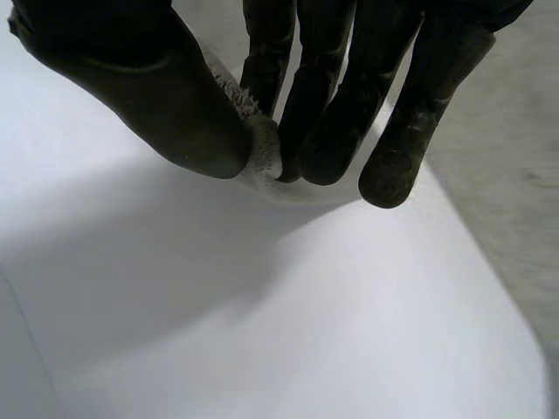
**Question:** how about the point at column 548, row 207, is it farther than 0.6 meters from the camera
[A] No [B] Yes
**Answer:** [A]

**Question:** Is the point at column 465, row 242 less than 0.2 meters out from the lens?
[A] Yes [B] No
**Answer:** [B]

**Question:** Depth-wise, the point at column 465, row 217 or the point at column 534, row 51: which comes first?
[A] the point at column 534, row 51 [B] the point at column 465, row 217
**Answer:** [A]

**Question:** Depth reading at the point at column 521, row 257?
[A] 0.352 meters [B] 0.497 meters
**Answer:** [B]

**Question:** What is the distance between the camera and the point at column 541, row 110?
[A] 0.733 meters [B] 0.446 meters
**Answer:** [B]

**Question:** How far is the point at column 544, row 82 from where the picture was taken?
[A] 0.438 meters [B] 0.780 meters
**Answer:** [A]

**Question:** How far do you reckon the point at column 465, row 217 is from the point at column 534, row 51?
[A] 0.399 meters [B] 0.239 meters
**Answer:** [B]

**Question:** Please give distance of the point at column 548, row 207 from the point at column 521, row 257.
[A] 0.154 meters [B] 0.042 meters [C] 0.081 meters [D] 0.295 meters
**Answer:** [C]

